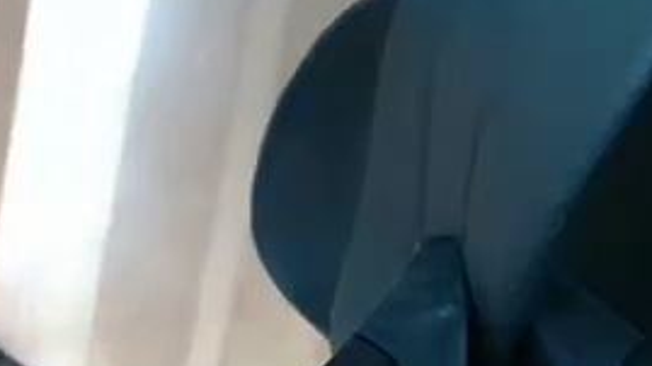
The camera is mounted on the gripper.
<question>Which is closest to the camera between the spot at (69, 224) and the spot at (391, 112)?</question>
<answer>The spot at (391, 112).</answer>
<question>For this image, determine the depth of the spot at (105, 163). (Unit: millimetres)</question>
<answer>240 millimetres.</answer>
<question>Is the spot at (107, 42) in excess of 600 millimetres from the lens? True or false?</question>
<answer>False.</answer>
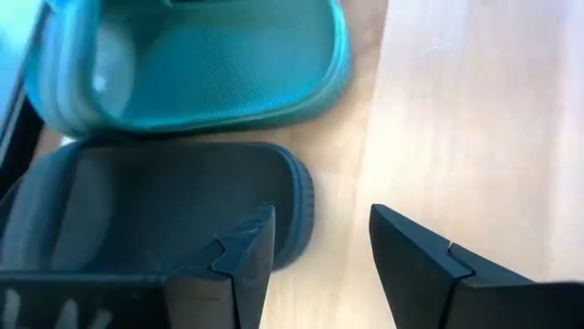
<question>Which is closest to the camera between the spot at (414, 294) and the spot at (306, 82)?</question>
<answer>The spot at (414, 294).</answer>
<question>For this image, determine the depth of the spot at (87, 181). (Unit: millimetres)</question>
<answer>183 millimetres.</answer>
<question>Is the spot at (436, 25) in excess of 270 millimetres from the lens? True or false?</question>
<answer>False.</answer>
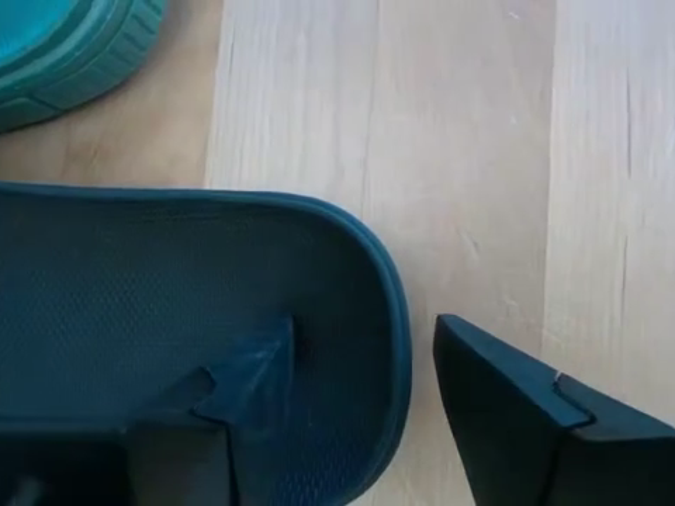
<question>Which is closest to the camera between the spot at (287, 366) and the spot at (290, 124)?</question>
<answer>The spot at (287, 366).</answer>
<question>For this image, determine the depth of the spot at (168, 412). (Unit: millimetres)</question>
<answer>60 millimetres.</answer>
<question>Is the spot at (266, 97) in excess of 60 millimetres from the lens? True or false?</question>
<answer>True.</answer>
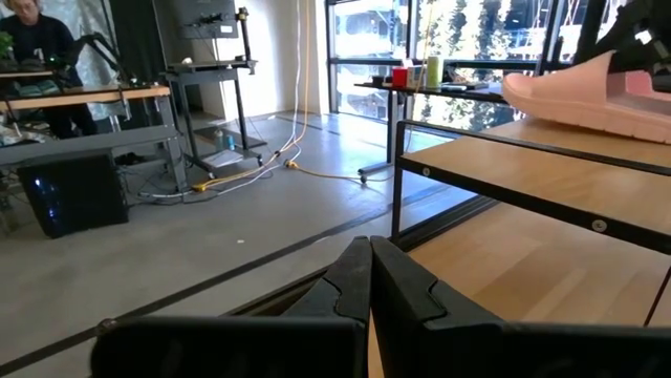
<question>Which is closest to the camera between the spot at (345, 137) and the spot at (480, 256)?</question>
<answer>The spot at (480, 256).</answer>
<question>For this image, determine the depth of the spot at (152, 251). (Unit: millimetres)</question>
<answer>1803 millimetres.</answer>
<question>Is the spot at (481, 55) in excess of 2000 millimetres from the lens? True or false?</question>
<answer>True.</answer>
